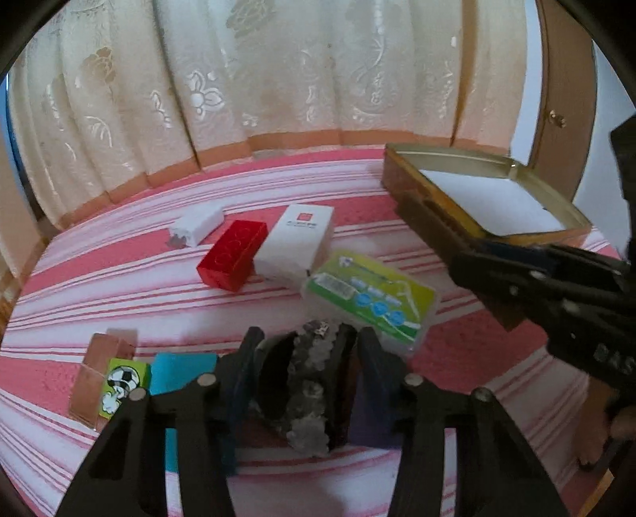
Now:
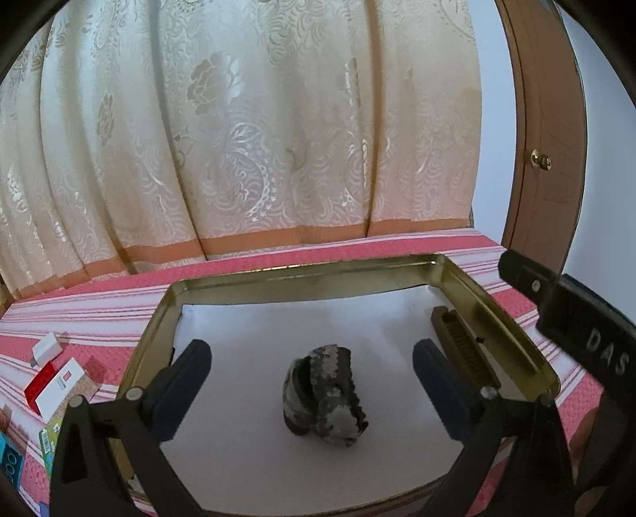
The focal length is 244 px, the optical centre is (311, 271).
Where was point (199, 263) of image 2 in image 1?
[339, 150]
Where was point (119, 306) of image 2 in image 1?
[281, 178]
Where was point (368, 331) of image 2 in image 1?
[496, 194]
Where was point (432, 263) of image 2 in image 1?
[513, 165]
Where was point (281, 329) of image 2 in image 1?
[454, 186]
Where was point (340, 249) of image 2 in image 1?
hidden
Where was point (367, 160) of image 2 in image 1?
[459, 96]
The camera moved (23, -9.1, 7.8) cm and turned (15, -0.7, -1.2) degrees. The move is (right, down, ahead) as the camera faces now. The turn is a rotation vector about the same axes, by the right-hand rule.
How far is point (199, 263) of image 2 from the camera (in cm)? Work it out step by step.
In image 1: (339, 150)
Lens distortion: too large to triangulate
Depth by eye ~ 34.8 cm
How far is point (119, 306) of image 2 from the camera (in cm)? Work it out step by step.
In image 1: (281, 178)
Lens distortion: too large to triangulate
Depth by eye ~ 25.7 cm
